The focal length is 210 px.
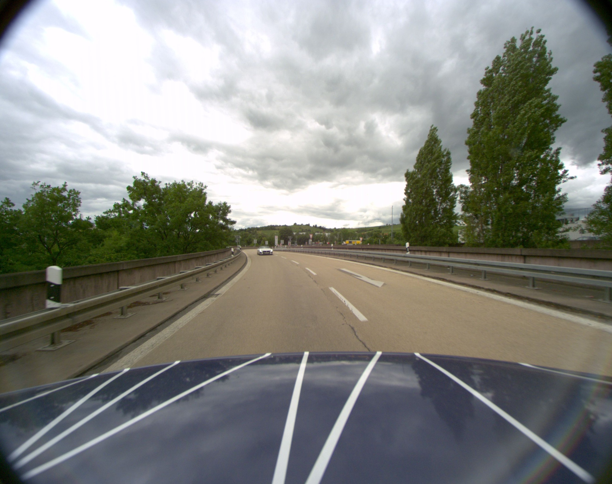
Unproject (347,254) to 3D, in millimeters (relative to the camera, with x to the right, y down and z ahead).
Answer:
(3446, 844, 18369)

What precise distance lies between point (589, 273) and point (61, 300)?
11.7 metres

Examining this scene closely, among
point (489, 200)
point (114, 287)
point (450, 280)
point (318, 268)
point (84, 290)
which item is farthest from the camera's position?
point (489, 200)

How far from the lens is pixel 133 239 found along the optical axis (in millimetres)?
15627

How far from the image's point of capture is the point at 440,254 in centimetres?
1010

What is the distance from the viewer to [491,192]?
16513 millimetres

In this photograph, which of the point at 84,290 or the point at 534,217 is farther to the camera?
the point at 534,217

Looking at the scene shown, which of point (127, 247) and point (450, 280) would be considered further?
point (127, 247)

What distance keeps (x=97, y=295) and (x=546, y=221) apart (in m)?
24.1

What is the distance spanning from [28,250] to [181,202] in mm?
9709

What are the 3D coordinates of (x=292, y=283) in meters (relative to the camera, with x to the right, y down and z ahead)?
(-0.60, 1.61, 8.81)

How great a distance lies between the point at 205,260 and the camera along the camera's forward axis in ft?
41.5

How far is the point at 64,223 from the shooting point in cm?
1397

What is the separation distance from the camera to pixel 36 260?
1244 centimetres

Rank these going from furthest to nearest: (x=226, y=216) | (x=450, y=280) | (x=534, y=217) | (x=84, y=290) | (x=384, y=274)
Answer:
(x=226, y=216) > (x=534, y=217) > (x=384, y=274) > (x=450, y=280) > (x=84, y=290)

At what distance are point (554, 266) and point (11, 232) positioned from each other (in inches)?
986

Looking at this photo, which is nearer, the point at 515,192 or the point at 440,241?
the point at 515,192

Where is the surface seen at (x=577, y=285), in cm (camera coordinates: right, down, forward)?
(558, 85, 444)

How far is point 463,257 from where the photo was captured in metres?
8.85

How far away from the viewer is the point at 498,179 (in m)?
18.0

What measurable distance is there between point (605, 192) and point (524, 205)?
5305 millimetres

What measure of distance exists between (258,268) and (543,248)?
1869cm

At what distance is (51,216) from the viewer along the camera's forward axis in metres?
13.2
